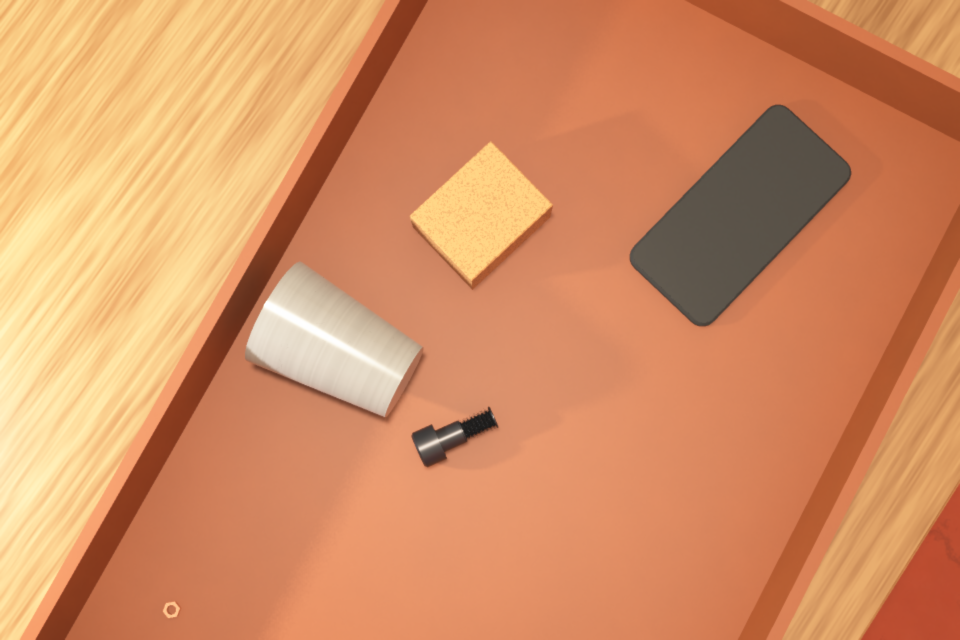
The camera's distance to the phone at 740,215 comes out to 0.91 metres.
Along the camera's viewing axis, the box at 481,215 is 0.88 metres out.
In camera coordinates, the bolt at 449,436 has a depth of 0.88 metres.
The camera's distance to the cup at 332,342 comes out to 0.84 metres.
